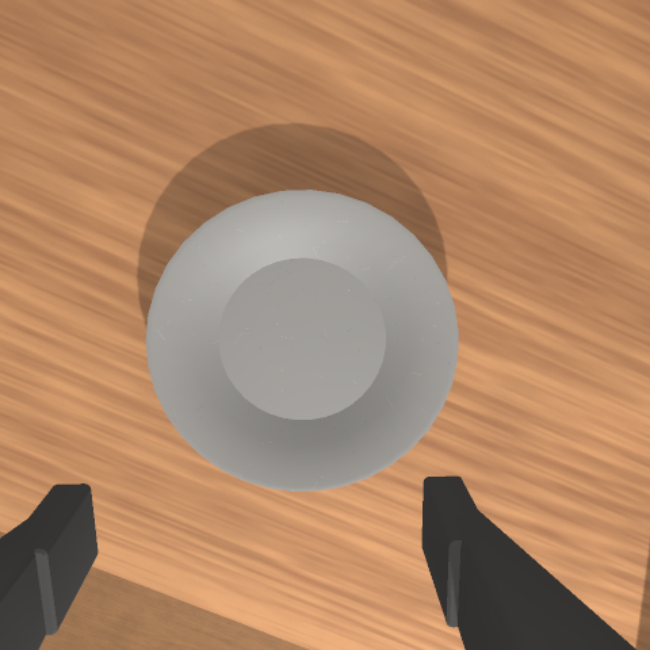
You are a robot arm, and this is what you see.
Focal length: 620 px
How much space is there between your fingertips and the plate near x=302, y=340 in m? Return JSON.
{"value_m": 0.20}
Do we move right or left to line up with pixel x=52, y=195? Return JSON.
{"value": "left"}
Does the hand's line of travel pass pixel x=275, y=390 at a distance of 0.024 m or less? Return JSON.
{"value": false}
